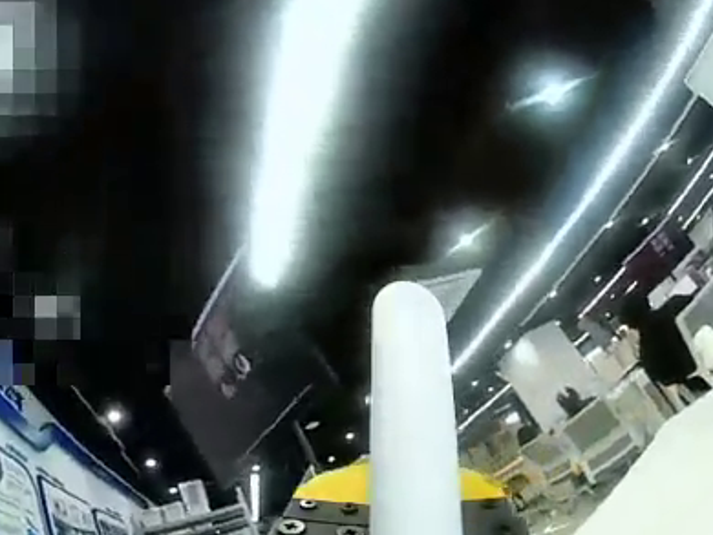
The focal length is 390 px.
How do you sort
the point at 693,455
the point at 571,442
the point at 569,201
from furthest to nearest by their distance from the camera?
1. the point at 569,201
2. the point at 571,442
3. the point at 693,455

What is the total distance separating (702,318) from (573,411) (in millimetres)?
1340

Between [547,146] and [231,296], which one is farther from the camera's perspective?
[547,146]

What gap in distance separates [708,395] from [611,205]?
4433mm

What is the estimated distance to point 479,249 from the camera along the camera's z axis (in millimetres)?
3510

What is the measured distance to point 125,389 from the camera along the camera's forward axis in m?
2.898

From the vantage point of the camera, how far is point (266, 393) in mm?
774

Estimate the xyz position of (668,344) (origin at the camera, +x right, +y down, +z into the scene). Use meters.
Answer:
(1.799, 0.429, 1.667)

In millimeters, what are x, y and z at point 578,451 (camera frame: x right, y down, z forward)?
(1619, 1366, 2264)

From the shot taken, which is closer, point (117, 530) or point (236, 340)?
point (236, 340)

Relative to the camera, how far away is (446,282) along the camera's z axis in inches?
130.15

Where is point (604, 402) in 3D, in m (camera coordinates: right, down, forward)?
(1.751, 0.959, 2.211)

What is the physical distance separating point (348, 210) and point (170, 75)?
1540 mm

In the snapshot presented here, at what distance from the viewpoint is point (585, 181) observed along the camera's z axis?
3.427 m

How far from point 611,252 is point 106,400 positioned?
647.5 cm

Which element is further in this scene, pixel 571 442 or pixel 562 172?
pixel 562 172

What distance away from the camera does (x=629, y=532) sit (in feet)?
1.175

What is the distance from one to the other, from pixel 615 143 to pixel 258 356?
12.845ft

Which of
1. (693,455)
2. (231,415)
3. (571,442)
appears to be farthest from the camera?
(571,442)

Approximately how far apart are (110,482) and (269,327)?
4.029 m

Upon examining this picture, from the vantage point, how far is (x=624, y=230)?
182.77 inches

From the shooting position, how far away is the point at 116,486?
314.5 centimetres

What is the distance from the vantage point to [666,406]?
2.498 meters
